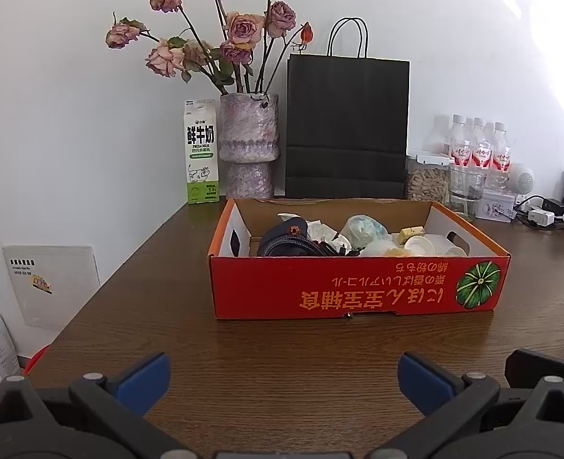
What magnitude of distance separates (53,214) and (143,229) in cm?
32.1

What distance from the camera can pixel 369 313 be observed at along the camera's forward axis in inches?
14.24

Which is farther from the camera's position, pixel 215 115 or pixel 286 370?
pixel 215 115

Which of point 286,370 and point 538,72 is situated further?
point 538,72

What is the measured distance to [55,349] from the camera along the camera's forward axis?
0.30 meters

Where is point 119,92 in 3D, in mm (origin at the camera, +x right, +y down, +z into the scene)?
(-421, -365, 821)

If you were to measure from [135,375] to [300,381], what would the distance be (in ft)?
0.66

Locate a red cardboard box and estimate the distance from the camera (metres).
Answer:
(354, 288), 0.342 metres

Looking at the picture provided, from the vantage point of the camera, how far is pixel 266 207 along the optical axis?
1.807ft

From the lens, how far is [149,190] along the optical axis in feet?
2.96

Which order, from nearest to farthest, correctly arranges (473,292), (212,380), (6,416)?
(6,416)
(212,380)
(473,292)

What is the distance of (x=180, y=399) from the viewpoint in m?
0.25

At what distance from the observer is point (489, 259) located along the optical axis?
34.0cm

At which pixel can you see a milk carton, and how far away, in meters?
(201, 150), 0.766 meters

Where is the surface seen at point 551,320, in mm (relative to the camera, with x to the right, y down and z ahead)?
(332, 102, 339)

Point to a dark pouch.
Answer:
[283, 231]

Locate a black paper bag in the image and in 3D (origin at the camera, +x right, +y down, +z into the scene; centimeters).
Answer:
[347,127], at (13.5, -21.3, 72.1)

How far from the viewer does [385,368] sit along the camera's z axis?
0.29 metres

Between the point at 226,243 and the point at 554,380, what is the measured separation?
0.37 meters

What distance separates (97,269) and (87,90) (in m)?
0.53

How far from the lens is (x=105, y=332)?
332 millimetres
